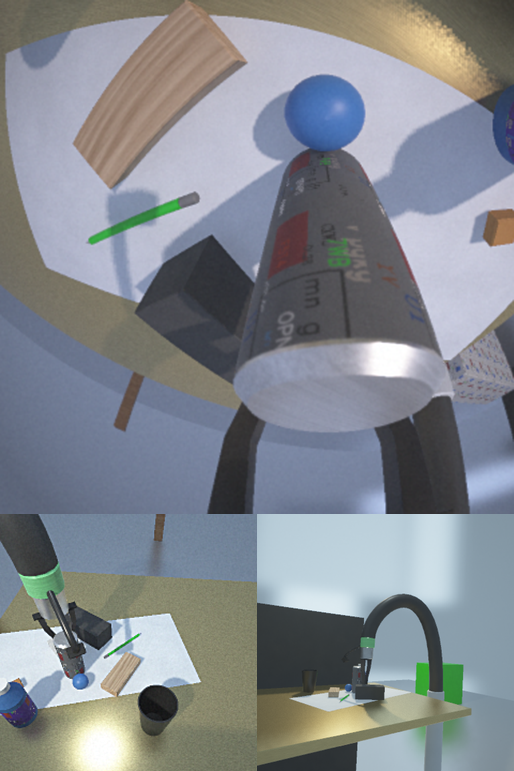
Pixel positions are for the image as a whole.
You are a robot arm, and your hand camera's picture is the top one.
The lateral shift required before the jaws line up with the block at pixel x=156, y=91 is 8.5 centimeters to the left.
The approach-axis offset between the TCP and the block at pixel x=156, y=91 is 2.8 centimeters.
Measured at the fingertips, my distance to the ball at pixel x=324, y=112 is 9.7 centimeters.
